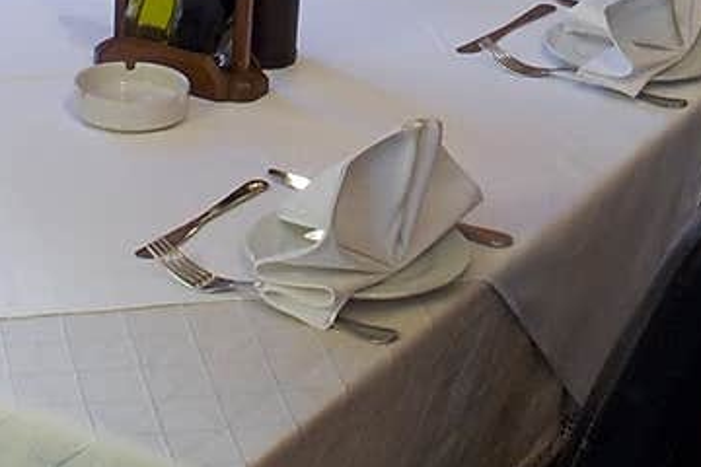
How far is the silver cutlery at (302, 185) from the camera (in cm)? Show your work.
Edge pixels: (268, 172), (510, 245)
Actual size ≈ 19.5 cm
Apparent size = sqrt((510 - 268)^2 + (245 - 172)^2) = 253 px
Focal length ≈ 2420 px
Distance from the camera = focal length * actual size / apparent size = 2420 * 19.5 / 253 = 186.5 cm
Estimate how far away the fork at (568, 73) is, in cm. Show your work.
Edge pixels: (492, 57), (689, 107)
Actual size ≈ 18.7 cm
Apparent size = sqrt((689 - 492)^2 + (107 - 57)^2) = 203 px
Distance from the camera = focal length * actual size / apparent size = 2420 * 18.7 / 203 = 222.9 cm
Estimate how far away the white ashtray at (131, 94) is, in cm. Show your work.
Edge pixels: (72, 97), (189, 100)
Actual size ≈ 10.1 cm
Apparent size = sqrt((189 - 72)^2 + (100 - 97)^2) = 117 px
Distance from the camera = focal length * actual size / apparent size = 2420 * 10.1 / 117 = 208.9 cm
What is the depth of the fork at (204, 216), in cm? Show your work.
Edge pixels: (139, 260), (268, 181)
Actual size ≈ 11.7 cm
Apparent size = sqrt((268 - 139)^2 + (260 - 181)^2) = 151 px
Distance from the camera = focal length * actual size / apparent size = 2420 * 11.7 / 151 = 187.5 cm
